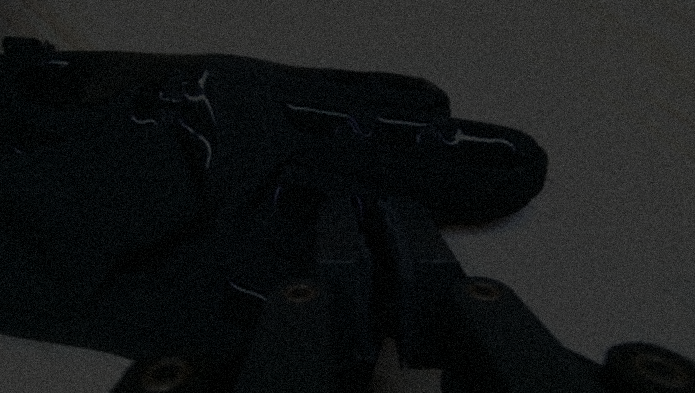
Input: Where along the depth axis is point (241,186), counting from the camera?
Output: around 9 centimeters
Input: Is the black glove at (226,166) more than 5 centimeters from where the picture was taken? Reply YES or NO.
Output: YES
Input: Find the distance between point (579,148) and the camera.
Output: around 13 centimeters
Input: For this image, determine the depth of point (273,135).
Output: around 9 centimeters
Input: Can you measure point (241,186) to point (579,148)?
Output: around 10 centimeters
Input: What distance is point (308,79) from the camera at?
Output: around 10 centimeters
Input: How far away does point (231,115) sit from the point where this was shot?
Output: around 10 centimeters
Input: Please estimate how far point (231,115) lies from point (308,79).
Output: around 2 centimeters
